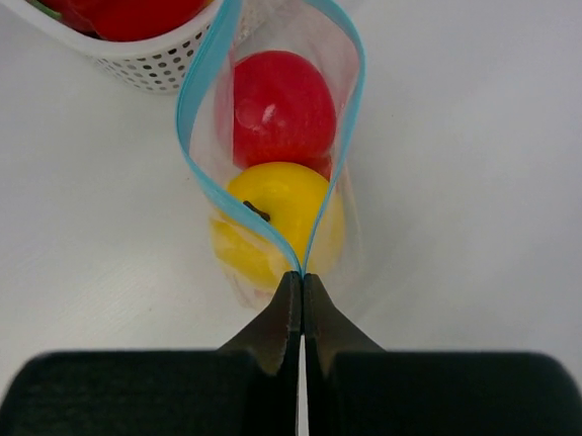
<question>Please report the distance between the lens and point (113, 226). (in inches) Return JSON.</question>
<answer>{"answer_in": 12.9}</answer>
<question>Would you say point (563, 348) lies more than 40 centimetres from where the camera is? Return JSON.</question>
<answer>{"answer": false}</answer>
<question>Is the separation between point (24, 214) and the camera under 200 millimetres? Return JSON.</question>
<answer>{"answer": false}</answer>
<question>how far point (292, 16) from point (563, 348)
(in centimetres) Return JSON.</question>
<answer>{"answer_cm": 36.6}</answer>
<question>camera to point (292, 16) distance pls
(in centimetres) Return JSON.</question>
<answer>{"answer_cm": 37.2}</answer>
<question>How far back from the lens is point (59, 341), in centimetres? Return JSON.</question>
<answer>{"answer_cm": 30.1}</answer>
